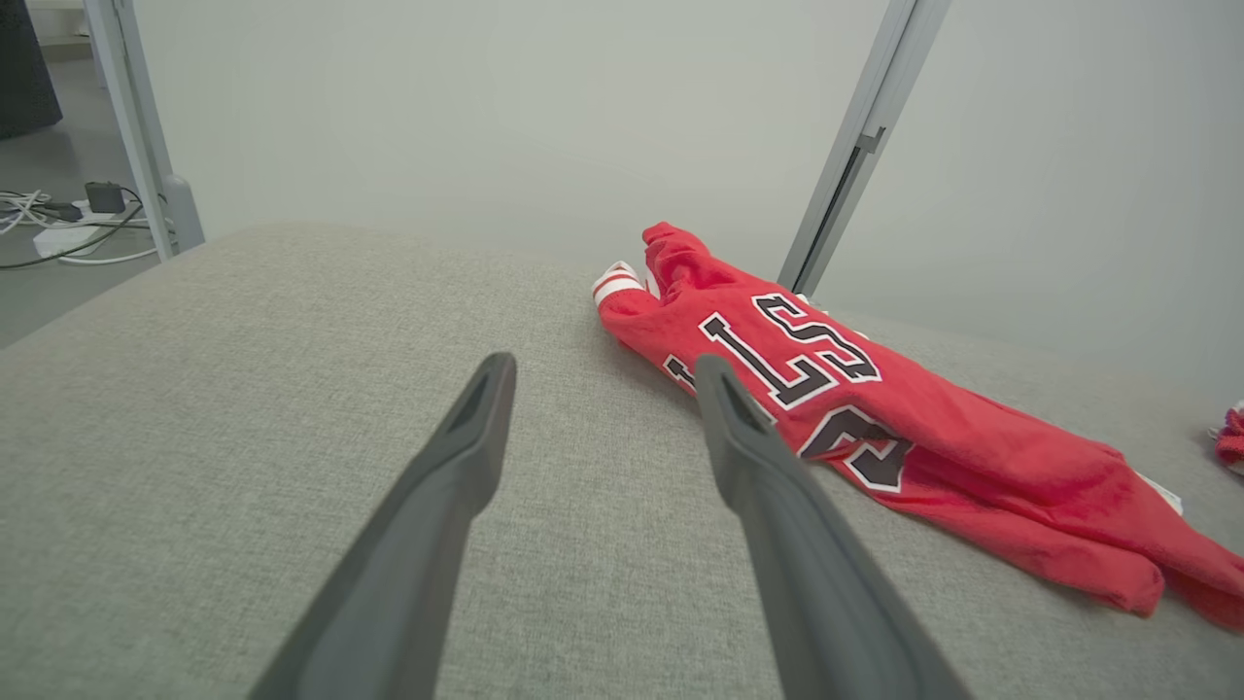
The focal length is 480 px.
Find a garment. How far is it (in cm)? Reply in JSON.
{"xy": [1025, 487], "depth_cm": 22.6}
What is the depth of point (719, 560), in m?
0.200
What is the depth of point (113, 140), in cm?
141.9
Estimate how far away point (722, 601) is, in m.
0.186
